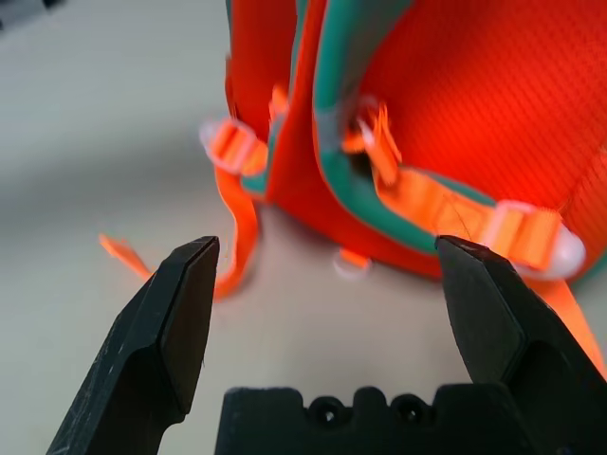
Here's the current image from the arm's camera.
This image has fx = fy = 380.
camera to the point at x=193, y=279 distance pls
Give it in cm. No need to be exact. The camera is 10 cm from the point at x=193, y=279.
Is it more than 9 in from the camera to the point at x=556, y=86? no
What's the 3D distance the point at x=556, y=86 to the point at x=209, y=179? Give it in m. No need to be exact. Around 0.26 m, point to point.
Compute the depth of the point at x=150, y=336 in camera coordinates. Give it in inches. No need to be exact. Close to 3 in.
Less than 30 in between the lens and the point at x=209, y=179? yes
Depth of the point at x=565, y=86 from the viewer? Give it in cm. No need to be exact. It's 16 cm away.
